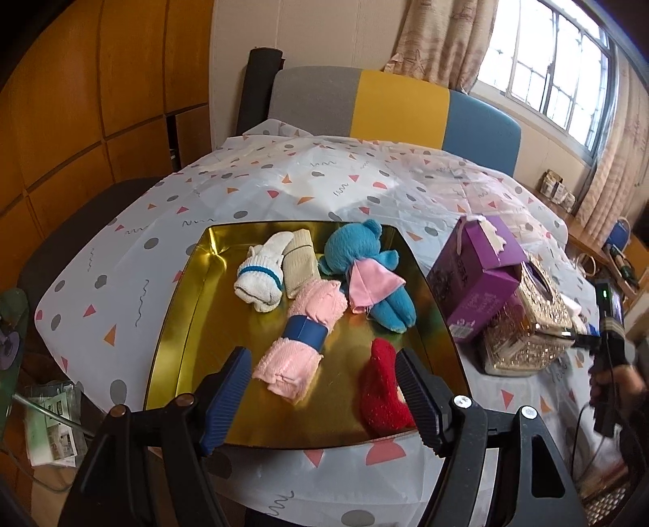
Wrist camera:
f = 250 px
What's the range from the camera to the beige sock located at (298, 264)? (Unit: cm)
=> 30.2
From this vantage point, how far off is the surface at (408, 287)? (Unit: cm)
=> 30.5
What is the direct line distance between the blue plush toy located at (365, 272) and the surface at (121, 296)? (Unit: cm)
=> 35.3
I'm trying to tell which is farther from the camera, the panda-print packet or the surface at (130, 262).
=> Not found.
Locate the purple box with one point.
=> (479, 280)
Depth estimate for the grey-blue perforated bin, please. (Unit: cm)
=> No grey-blue perforated bin visible.
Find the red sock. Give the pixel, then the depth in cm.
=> (381, 389), 19.3 cm
